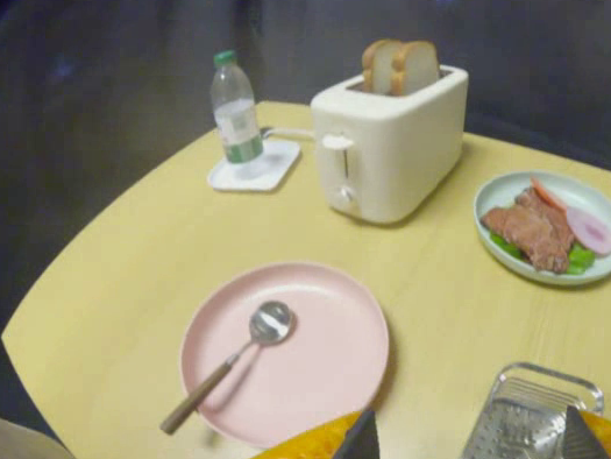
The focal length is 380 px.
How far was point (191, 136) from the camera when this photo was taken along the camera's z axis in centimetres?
107.7

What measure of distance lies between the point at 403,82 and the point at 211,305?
35.3 cm

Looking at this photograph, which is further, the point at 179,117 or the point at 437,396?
the point at 179,117

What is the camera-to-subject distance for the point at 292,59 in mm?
912

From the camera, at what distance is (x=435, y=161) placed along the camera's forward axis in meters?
0.47

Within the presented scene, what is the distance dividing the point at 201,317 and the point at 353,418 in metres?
0.29

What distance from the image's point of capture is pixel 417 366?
1.054 ft

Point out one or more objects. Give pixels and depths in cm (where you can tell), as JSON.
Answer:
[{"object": "desk", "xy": [439, 323], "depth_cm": 35.0}, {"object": "pink plate", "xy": [311, 364], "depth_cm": 34.6}, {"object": "wire cutlery holder", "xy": [526, 430]}]

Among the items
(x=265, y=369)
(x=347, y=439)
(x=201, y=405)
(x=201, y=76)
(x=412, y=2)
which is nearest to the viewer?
(x=347, y=439)

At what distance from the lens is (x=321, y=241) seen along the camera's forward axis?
0.48 m

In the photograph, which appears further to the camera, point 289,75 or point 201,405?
point 289,75

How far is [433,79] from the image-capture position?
457 millimetres

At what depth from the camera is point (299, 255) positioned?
1.537ft

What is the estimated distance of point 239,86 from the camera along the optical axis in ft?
1.70

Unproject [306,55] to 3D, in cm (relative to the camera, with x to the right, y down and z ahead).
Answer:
(-4.6, -48.7, 87.3)

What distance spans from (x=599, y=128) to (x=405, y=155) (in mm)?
446

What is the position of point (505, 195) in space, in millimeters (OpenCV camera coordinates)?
(264, -58, 460)

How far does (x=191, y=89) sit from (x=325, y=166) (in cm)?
72.3
